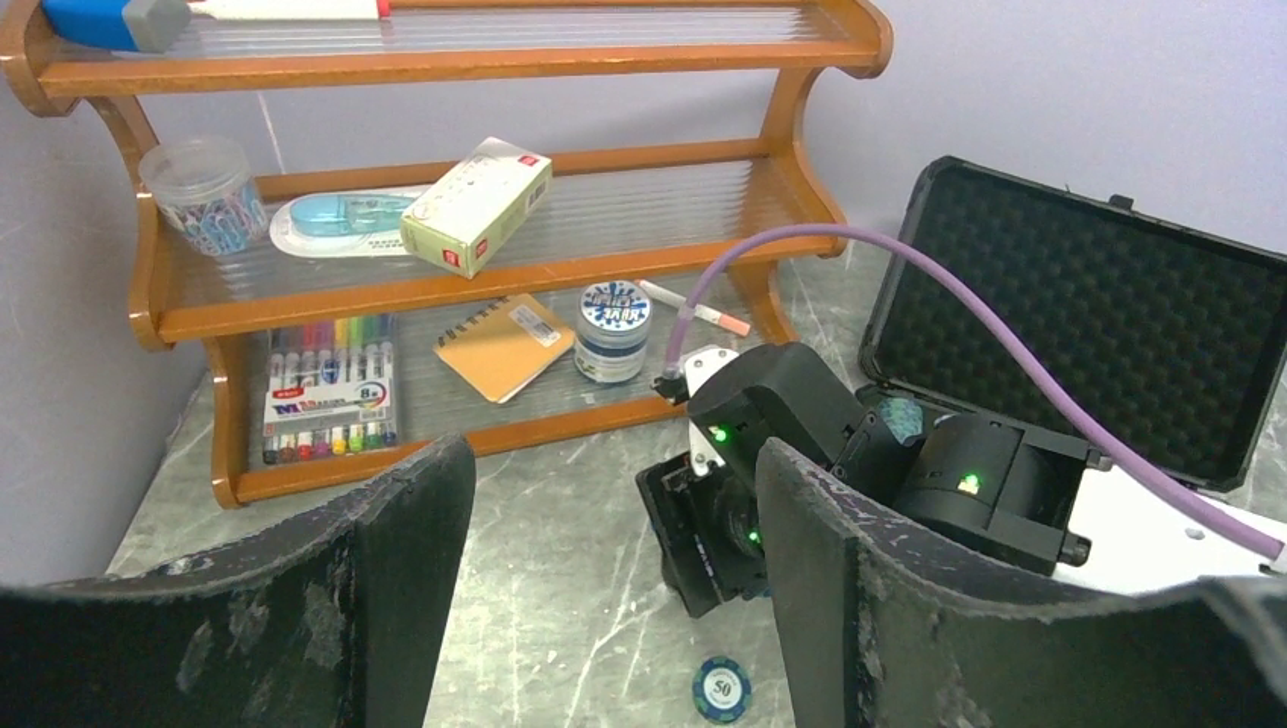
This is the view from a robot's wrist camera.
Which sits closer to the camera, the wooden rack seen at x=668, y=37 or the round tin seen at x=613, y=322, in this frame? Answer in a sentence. The wooden rack sits closer.
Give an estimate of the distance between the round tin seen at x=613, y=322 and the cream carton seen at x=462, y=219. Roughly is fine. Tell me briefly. About 6 in, straight-line.
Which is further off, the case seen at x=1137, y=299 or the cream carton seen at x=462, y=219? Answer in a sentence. The farther one is the case.
